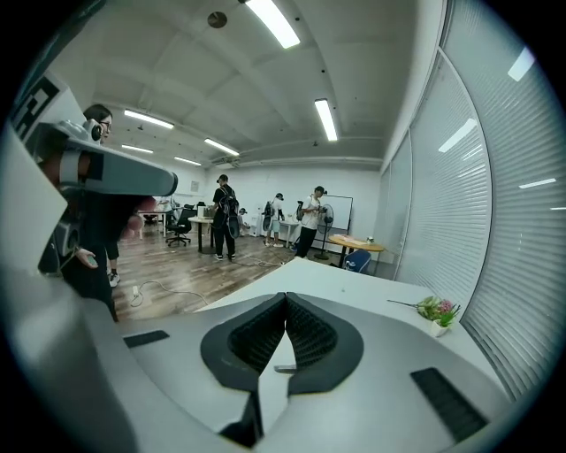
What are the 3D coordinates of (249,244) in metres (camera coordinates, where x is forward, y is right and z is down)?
(4.024, -1.075, 0.514)

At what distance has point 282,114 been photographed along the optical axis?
2945 mm

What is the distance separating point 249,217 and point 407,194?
16.504 feet

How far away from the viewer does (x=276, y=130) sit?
3.787m

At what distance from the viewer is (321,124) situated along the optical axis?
315.3 cm

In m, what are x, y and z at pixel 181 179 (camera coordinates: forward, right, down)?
(5.513, -5.154, -2.446)

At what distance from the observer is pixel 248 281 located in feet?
6.556

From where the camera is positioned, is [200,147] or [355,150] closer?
[355,150]

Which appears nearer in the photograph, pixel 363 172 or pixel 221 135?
pixel 363 172

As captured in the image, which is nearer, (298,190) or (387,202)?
(387,202)

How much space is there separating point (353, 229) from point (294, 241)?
6.327 ft

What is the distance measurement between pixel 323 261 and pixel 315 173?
8.888ft

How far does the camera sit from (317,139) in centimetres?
299.2

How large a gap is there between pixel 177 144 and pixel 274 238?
595.3cm

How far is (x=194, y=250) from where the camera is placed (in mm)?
2797

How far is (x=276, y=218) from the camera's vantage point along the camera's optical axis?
12.845ft

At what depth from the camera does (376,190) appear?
10.472 ft
